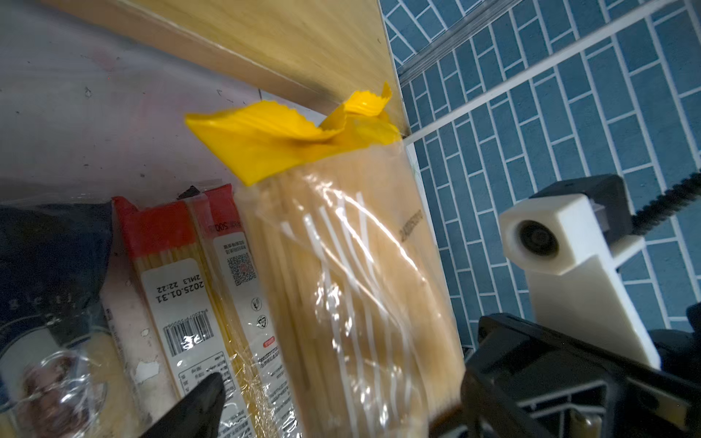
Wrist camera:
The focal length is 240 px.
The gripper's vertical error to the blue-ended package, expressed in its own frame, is three centimetres down.
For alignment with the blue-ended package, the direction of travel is left.
